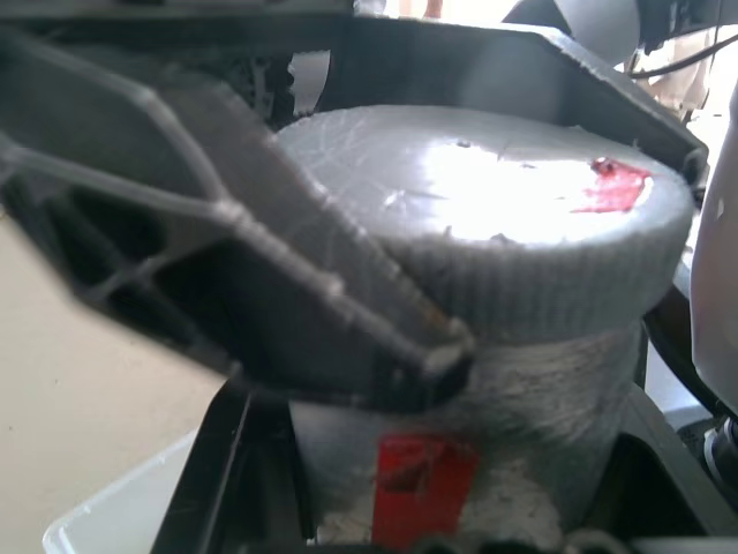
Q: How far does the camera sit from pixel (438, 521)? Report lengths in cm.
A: 6.0 cm, roughly.
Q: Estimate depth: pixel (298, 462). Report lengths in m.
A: Somewhere near 0.064 m.
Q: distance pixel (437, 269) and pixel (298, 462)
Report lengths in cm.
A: 3.5 cm
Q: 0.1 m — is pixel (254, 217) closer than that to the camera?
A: yes
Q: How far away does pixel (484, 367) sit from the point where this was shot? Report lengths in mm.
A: Pixel (484, 367) sits about 56 mm away.
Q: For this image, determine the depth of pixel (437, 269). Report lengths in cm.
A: Roughly 5.0 cm from the viewpoint.
